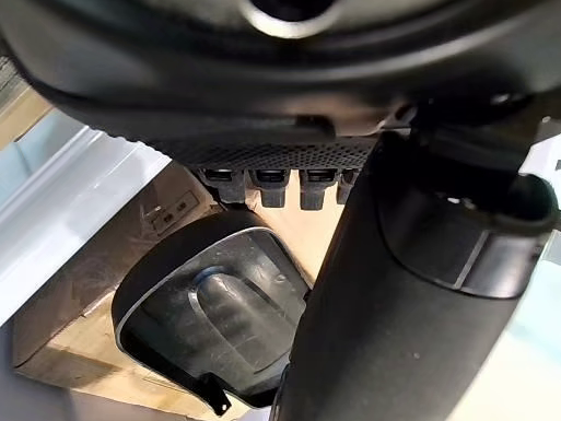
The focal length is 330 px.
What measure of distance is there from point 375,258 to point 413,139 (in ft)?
0.08

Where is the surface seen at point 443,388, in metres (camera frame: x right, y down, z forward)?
(0.035, 0.038, 0.068)

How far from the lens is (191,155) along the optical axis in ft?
0.29

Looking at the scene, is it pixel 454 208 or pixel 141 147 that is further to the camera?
pixel 141 147

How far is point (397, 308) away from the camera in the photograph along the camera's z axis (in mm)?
63

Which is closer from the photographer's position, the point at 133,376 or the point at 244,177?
the point at 244,177

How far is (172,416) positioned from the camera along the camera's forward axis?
13.18 inches

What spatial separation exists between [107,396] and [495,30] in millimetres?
354

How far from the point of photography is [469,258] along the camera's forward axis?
0.186 ft

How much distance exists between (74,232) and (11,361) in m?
0.17

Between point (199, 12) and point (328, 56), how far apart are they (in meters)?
0.02

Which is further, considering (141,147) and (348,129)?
(141,147)

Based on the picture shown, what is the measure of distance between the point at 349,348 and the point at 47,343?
26.2cm

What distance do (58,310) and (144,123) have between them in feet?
0.84

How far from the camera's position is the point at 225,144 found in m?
0.08

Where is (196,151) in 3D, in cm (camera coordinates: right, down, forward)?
(-2.1, -1.5, 8.5)

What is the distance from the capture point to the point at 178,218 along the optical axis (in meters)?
0.27

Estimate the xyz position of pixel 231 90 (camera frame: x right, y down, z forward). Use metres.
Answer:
(-0.008, -0.019, 0.055)

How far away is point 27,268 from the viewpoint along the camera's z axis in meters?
0.14

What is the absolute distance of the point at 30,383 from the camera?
0.778ft

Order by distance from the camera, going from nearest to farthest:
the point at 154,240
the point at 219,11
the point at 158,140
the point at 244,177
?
1. the point at 219,11
2. the point at 158,140
3. the point at 244,177
4. the point at 154,240

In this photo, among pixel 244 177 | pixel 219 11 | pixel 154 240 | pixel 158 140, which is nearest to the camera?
pixel 219 11

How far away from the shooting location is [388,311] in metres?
0.06
